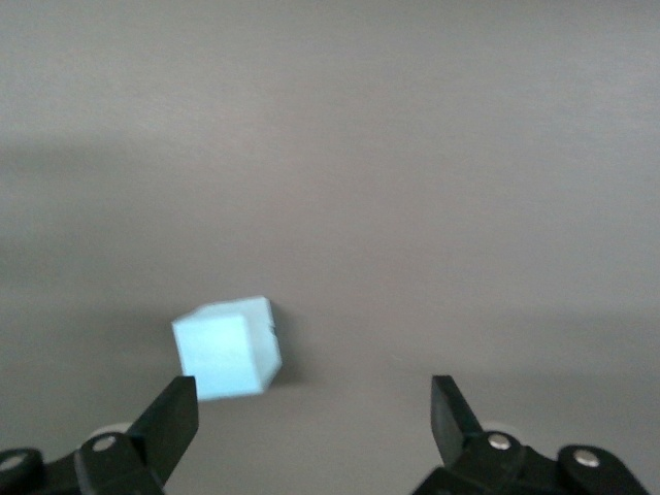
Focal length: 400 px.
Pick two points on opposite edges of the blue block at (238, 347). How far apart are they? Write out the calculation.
Actual size ≈ 8.2 cm
Endpoints: (181, 359), (276, 340)
Apparent size = √((276 − 181)² + (359 − 340)²) = 97 px
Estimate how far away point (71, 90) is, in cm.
35.4
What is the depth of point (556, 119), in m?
0.318
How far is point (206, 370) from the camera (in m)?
0.297
